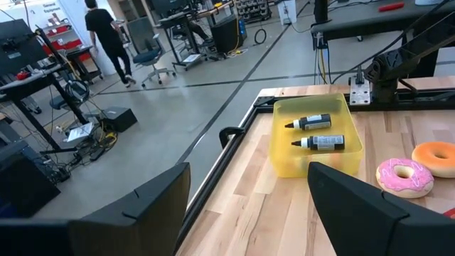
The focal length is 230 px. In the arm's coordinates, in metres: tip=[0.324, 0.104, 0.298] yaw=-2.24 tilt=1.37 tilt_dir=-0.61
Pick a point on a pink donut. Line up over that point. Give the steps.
Pink donut: pixel (405, 178)
Going straight down, the gripper lands: below the picture
Offset right in the picture ≈ 0.229 m
Offset up in the picture ≈ 0.217 m
Picture right, in the arm's axes = (cos(yaw), sin(yaw)) = (cos(-2.24), sin(-2.24)) = (-0.620, -0.784)
Picture up, in the arm's axes = (-sin(yaw), cos(yaw)) = (0.784, -0.620)
Move = offset right × picture right + offset up × picture up = 0.229 × (-0.620, -0.784) + 0.217 × (0.784, -0.620) = (0.028, -0.314) m
Goal = tip + move = (0.324, 0.104) + (0.028, -0.314) = (0.352, -0.210) m
Distance to move = √(0.028² + (-0.314)²) = 0.315 m
Lined up before the move (within 0.02 m)? 0.315 ≥ 0.02, so no
